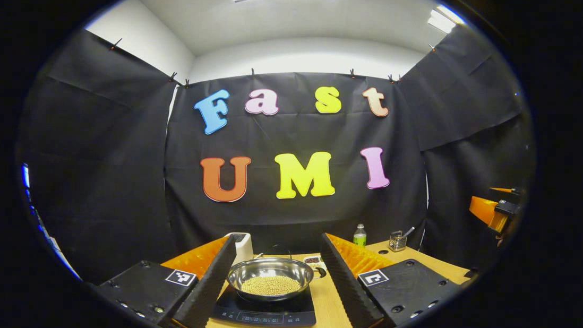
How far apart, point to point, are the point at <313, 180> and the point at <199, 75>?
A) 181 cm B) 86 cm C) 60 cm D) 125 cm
A
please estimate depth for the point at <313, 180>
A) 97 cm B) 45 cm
A
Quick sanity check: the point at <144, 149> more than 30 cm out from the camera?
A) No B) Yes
B
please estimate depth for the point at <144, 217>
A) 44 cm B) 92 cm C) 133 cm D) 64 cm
D
